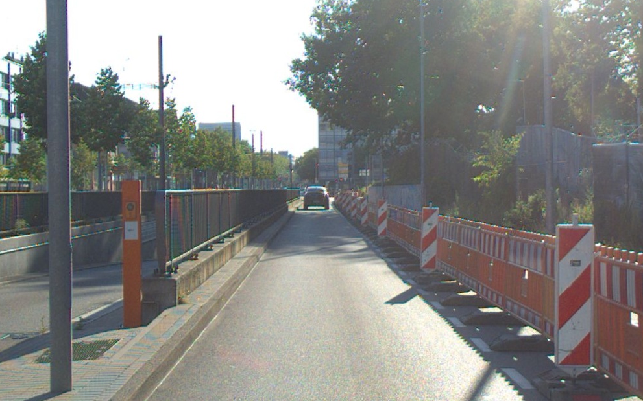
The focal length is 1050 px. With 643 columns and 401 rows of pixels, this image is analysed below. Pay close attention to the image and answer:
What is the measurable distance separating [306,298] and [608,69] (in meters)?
40.2

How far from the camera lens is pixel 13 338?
11996 mm

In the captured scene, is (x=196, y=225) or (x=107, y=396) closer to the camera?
(x=107, y=396)

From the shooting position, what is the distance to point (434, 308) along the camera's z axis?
14.3 meters

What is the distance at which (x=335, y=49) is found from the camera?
79.4 meters

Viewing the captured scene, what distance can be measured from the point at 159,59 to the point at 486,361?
52638mm

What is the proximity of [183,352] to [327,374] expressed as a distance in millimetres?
1536

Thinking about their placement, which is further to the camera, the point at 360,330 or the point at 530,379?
the point at 360,330

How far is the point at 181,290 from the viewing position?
1288 centimetres

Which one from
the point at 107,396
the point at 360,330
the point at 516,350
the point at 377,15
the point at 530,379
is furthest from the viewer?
the point at 377,15

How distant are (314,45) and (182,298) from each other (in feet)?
222

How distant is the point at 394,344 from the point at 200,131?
64.9 m

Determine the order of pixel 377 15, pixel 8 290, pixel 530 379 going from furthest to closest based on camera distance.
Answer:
pixel 377 15, pixel 8 290, pixel 530 379

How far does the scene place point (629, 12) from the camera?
5273 centimetres

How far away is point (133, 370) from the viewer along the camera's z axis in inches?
322

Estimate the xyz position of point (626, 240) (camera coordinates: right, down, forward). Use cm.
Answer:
(572, 71, 1952)

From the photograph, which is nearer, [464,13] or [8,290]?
[8,290]

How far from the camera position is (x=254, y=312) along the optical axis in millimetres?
13306

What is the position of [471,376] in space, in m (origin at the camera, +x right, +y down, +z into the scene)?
(1.25, 1.40, 8.74)

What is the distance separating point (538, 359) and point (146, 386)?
13.0 ft

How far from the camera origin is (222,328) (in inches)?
459

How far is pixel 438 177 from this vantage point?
5346 centimetres

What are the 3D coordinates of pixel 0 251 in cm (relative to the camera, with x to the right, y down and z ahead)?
(-710, 106, 2342)
